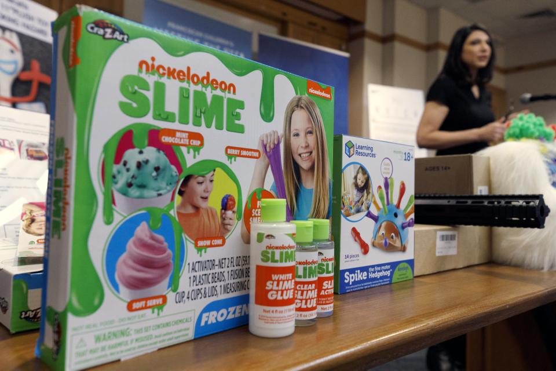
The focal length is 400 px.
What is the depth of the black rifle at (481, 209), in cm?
88.3
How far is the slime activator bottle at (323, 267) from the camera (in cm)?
56.3
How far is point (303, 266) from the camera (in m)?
0.524
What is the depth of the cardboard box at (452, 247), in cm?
92.5
